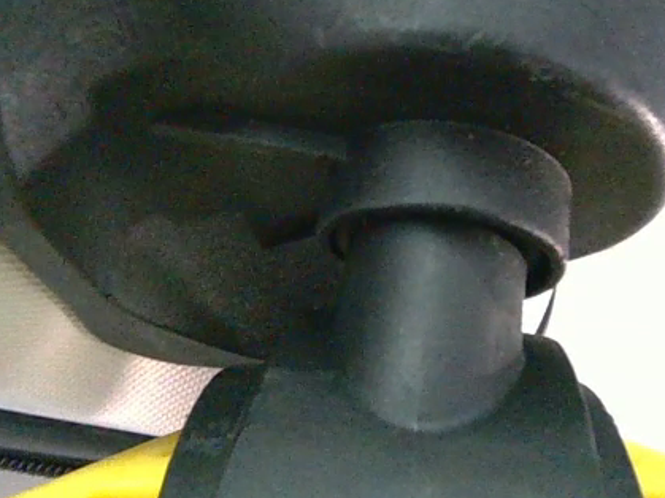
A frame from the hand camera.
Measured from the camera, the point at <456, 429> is 6.1 centimetres away.
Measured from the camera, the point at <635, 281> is 28.2 centimetres away.
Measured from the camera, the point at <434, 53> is 5.9 centimetres away.
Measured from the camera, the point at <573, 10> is 6.1 centimetres away.
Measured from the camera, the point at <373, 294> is 6.6 centimetres away.
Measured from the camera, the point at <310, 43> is 6.1 centimetres away.
